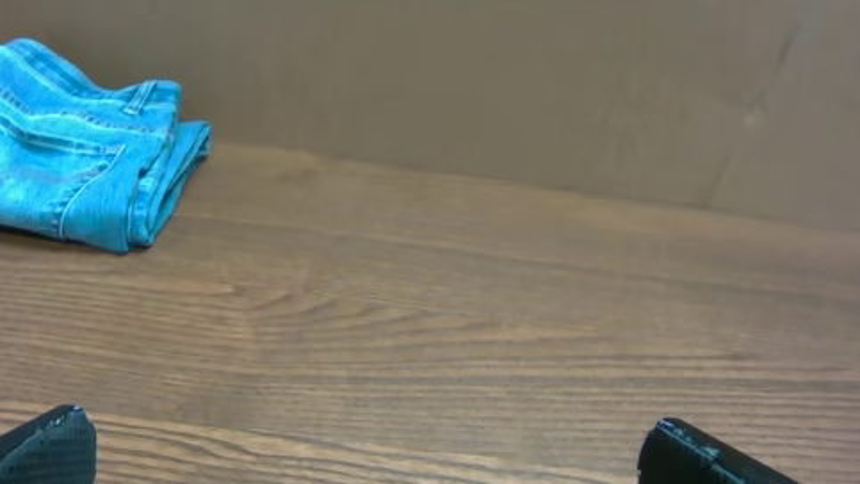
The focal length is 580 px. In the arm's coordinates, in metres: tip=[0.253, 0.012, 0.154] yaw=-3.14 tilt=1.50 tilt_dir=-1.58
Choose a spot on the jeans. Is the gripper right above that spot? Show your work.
Jeans: pixel (24, 141)
Going straight down, the gripper lands: below the image
Error right in the image: about -0.243 m
Error up in the image: about 0.337 m
Image right, in the arm's axes = (cos(yaw), sin(yaw)) = (cos(-3.14), sin(-3.14)) = (-1.000, -0.002)
Image up, in the arm's axes = (-sin(yaw), cos(yaw)) = (0.002, -1.000)
Move = error right * image right + error up * image up = -0.243 * (-1.000, -0.002) + 0.337 * (0.002, -1.000) = (0.244, -0.337) m
Goal = tip + move = (0.253, 0.012) + (0.244, -0.337) = (0.497, -0.325) m
Length of the move = sqrt(0.244^2 + (-0.337)^2) = 0.416 m
Lined up (within 0.02 m)? 0.416 >= 0.02, so no
